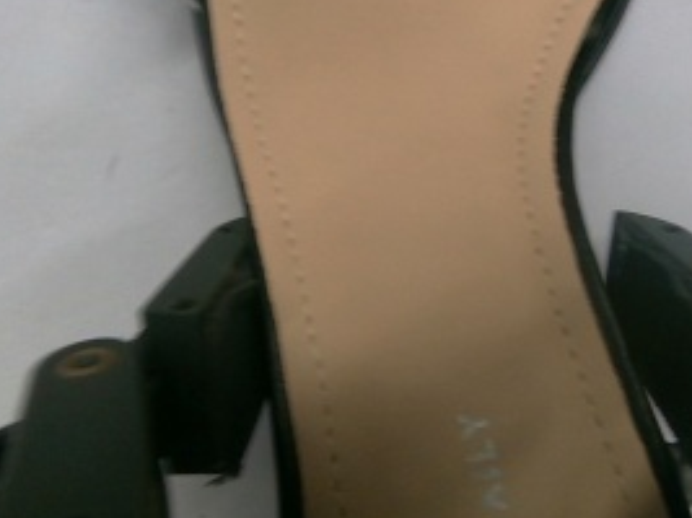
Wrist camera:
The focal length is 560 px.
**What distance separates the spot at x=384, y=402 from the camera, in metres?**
0.071

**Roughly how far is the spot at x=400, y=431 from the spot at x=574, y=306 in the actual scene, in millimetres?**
27

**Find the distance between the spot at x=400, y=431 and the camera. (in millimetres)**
70

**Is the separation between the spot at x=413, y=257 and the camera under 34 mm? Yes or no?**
no

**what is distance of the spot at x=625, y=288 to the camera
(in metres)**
0.089

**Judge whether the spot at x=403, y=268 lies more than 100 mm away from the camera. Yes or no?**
no

